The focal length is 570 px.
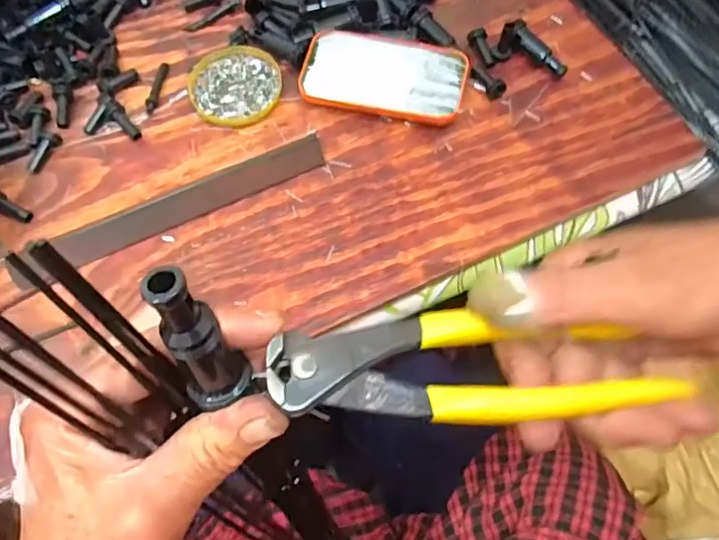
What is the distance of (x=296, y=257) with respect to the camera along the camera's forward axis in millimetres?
465

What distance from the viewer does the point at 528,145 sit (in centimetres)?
50.4

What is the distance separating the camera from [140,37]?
56.1 centimetres

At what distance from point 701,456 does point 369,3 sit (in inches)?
24.62

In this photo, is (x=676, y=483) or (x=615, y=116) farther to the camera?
(x=676, y=483)

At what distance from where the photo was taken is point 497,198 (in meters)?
0.483

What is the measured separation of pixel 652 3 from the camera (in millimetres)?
563

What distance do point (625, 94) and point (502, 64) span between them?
0.376 ft

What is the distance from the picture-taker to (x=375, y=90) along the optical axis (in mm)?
513

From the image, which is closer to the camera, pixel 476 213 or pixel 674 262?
pixel 674 262

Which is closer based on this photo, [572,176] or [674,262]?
[674,262]

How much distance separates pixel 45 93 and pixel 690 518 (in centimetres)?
83.2

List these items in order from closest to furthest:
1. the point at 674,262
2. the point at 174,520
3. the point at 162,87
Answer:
the point at 174,520 < the point at 674,262 < the point at 162,87

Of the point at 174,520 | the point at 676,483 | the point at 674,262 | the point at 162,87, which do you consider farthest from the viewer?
the point at 676,483

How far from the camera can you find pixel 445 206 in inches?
18.93

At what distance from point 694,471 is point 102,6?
828mm

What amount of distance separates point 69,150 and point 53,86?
0.069 metres

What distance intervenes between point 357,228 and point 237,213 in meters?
0.101

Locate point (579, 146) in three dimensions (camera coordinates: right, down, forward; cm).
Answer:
(19.1, -10.8, 50.4)

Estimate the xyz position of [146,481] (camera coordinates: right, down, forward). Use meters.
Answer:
(-0.074, 0.073, 0.199)

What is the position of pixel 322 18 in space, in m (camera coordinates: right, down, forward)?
(-0.036, -0.241, 0.543)

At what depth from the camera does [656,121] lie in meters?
0.510

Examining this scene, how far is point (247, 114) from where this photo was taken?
516mm
